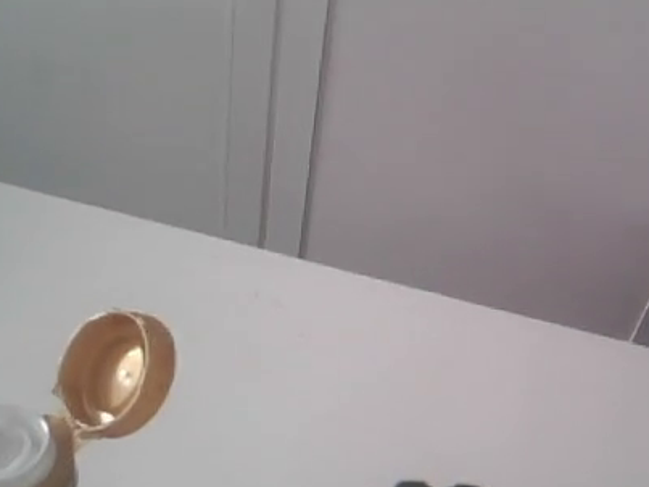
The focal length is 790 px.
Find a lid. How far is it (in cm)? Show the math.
Pixel: (116, 368)
Edge pixels: (115, 312), (115, 437)
Span in pixels = 437 - 312 = 125 px
Real span ≈ 4.0 cm
Depth = focal length * real span / span in pixels = 790 * 4.0 / 125 = 25.3 cm
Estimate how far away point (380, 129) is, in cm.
103.4
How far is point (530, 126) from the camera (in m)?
0.991
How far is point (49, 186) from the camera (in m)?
1.179
